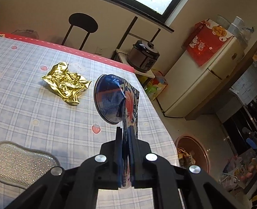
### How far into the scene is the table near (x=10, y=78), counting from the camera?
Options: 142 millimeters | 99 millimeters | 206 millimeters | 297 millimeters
297 millimeters

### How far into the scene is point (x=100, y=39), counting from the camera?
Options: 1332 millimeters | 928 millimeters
1332 millimeters

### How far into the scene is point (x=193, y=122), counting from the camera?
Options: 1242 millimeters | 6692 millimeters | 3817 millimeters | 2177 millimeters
2177 millimeters

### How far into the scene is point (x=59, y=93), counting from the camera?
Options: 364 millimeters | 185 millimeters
364 millimeters

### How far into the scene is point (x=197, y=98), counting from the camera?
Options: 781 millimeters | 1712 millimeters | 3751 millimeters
1712 millimeters

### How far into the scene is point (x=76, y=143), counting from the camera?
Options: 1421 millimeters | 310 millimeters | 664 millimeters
310 millimeters

